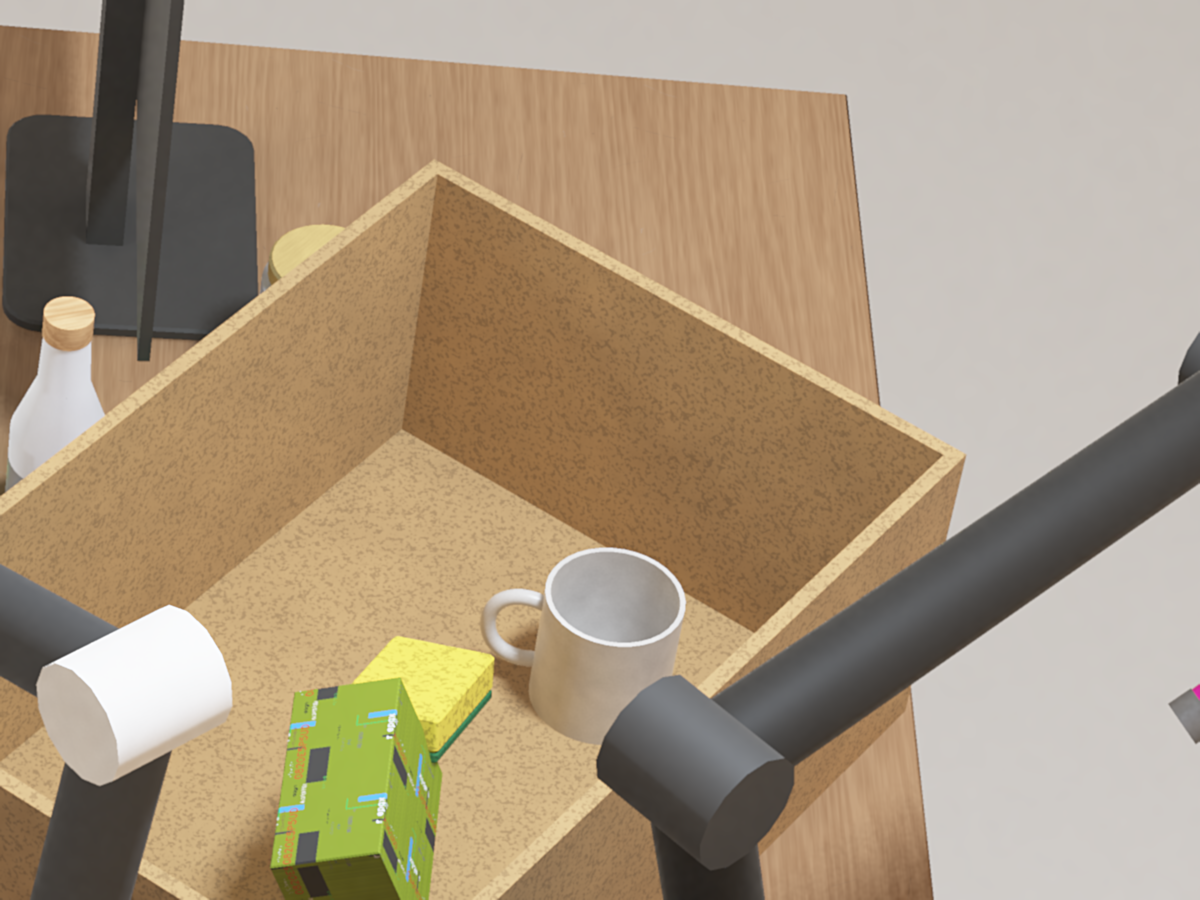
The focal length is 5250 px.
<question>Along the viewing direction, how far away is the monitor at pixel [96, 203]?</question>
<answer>I'd say 350cm.</answer>
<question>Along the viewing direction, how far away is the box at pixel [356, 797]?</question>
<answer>I'd say 288cm.</answer>
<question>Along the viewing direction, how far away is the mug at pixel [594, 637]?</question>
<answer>I'd say 330cm.</answer>
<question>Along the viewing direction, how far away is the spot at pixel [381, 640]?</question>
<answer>I'd say 329cm.</answer>
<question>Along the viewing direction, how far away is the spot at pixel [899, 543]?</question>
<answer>I'd say 313cm.</answer>
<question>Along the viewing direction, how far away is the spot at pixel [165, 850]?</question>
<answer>I'd say 313cm.</answer>
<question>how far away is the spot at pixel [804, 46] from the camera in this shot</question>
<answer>It's about 535cm away.</answer>
